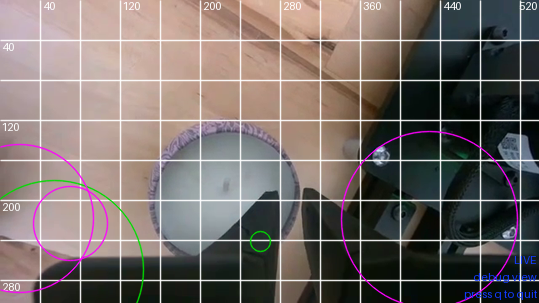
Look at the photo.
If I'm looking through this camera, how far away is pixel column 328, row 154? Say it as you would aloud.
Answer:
Six inches
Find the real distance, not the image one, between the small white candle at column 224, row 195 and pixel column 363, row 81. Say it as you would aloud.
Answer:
Four inches
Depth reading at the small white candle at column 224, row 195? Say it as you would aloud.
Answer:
Six inches
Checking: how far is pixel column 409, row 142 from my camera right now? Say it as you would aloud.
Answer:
Five inches
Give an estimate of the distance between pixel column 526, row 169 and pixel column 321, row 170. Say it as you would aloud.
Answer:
Three inches
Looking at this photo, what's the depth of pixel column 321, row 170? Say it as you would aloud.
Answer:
Six inches
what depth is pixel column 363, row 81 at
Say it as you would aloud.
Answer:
Six inches
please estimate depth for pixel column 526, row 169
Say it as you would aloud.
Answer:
Four inches
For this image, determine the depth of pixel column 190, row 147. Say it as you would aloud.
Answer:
Five inches
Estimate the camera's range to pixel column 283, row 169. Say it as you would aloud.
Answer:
Six inches
